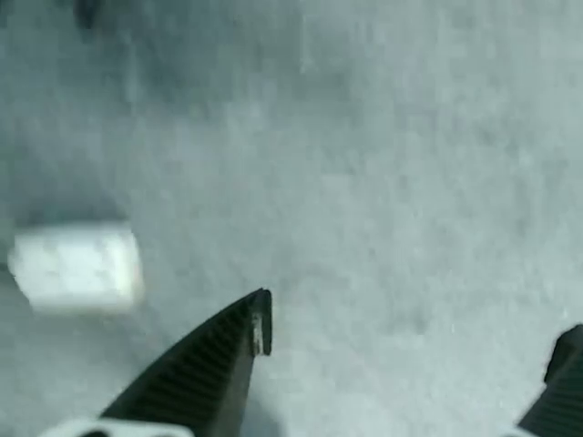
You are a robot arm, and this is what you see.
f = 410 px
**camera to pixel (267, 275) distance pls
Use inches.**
Roughly 8.3 in from the viewpoint.

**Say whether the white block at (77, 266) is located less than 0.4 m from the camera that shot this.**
yes

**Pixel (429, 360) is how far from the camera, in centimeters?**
That's 23.1 cm.

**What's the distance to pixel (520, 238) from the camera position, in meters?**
0.207 m or so.

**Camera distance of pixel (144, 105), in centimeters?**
It's roughly 18.2 cm from the lens.

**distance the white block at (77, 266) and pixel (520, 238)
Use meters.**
roughly 0.213 m

